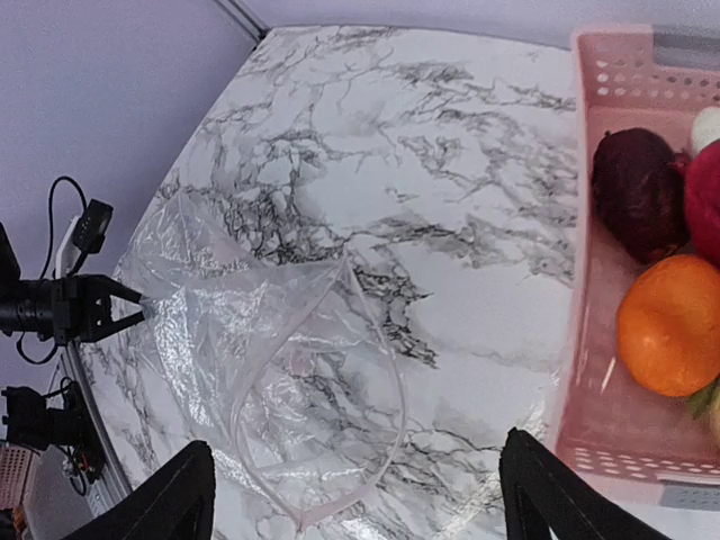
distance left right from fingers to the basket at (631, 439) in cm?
From here, 18.1 cm to the right.
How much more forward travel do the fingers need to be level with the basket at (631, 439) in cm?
Still 5.8 cm.
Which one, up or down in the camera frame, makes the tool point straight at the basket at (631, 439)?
Down.
